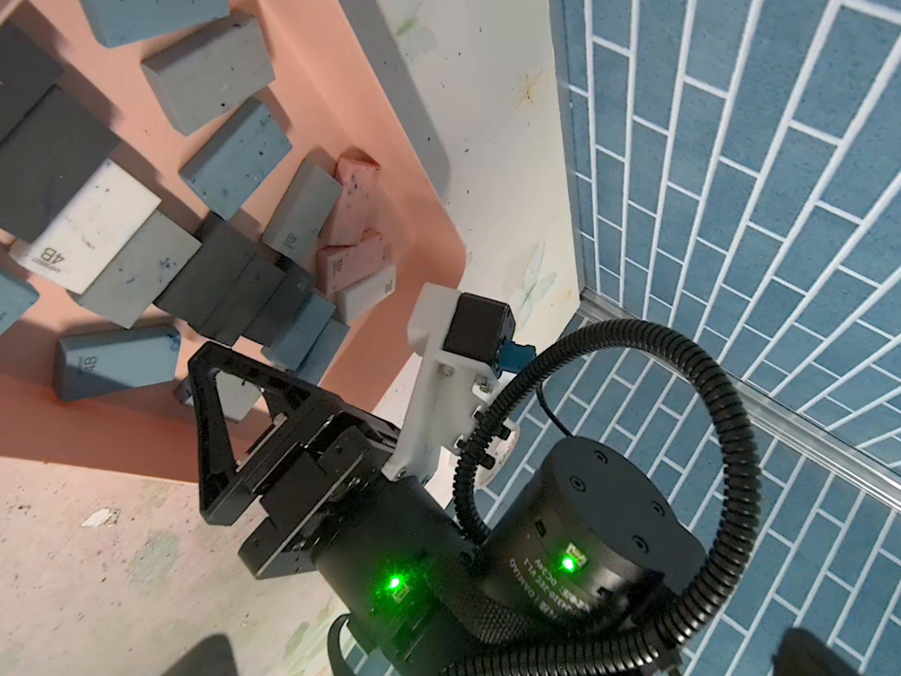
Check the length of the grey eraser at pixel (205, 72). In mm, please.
45 mm
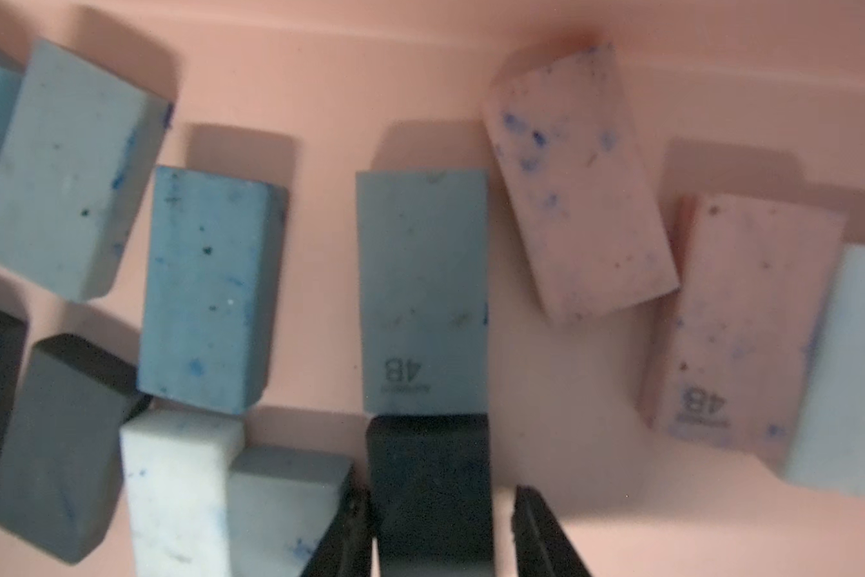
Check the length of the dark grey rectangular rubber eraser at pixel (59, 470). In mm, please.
46 mm
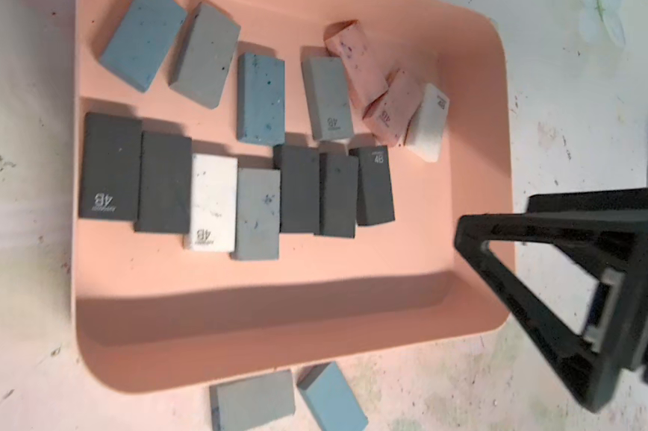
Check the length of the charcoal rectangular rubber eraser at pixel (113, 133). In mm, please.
43 mm
